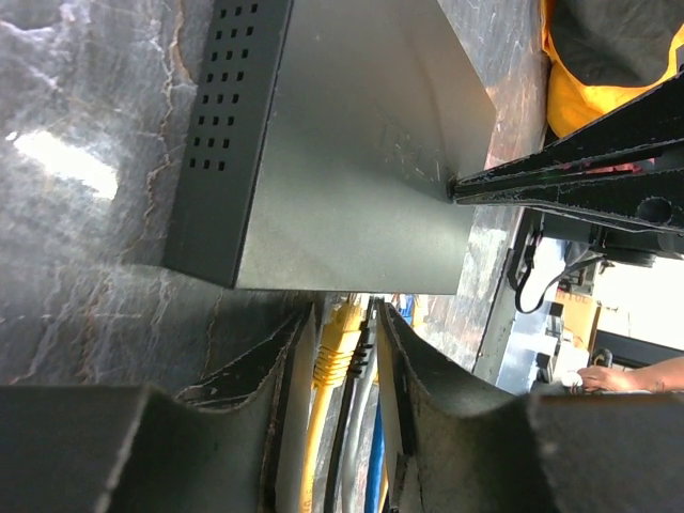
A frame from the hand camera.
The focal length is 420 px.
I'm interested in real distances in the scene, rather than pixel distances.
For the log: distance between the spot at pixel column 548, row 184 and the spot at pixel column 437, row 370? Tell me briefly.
Close to 0.09 meters.
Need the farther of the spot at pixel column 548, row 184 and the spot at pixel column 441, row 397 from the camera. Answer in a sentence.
The spot at pixel column 548, row 184, it's more distant.
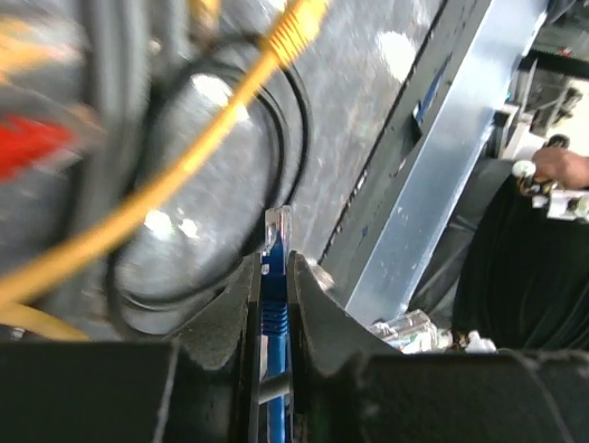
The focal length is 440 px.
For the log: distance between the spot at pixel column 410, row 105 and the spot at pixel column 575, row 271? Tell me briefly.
Close to 0.62 meters.
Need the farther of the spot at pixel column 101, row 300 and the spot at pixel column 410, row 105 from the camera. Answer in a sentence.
The spot at pixel column 410, row 105, it's more distant.
